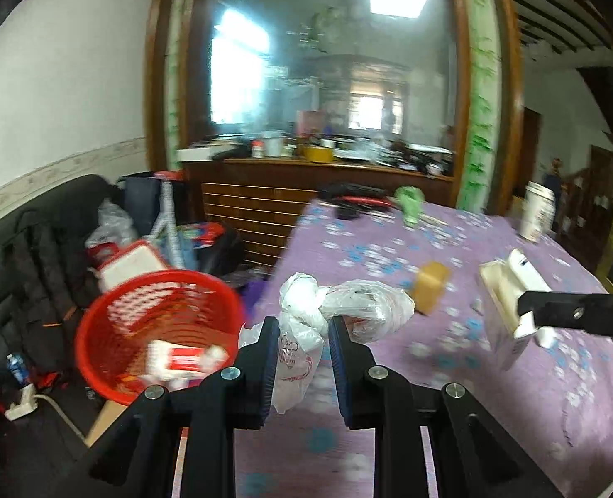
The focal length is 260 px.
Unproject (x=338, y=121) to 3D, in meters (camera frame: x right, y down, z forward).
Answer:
(0.140, -0.558, 1.013)

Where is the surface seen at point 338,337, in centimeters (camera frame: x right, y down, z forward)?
(1.3, 3.5, 9.8)

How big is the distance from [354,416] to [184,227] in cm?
115.2

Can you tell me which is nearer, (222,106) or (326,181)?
(326,181)

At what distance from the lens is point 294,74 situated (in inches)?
38.00

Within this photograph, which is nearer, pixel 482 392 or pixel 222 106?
pixel 482 392

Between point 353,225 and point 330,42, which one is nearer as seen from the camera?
point 353,225

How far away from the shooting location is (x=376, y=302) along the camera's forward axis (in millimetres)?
109

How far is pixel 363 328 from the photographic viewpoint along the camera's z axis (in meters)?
0.11

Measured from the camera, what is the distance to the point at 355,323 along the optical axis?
11.2 cm

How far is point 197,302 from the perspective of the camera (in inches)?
13.09

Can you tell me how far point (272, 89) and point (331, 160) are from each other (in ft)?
1.63

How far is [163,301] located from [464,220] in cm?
80.5

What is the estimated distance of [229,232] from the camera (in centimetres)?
105.8

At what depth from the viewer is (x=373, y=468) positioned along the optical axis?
14.6cm

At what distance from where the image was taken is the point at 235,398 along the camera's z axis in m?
0.07

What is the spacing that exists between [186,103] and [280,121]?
1.566 ft

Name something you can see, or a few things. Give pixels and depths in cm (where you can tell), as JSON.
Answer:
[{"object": "wooden cabinet", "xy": [306, 189], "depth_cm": 97.0}, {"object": "purple table", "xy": [347, 448], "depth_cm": 16.5}, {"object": "paper cup", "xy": [536, 214]}, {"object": "red basket", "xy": [156, 326], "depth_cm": 32.5}, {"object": "black sofa", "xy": [77, 197]}, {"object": "crumpled white plastic bag", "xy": [331, 310], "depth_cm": 11.3}]
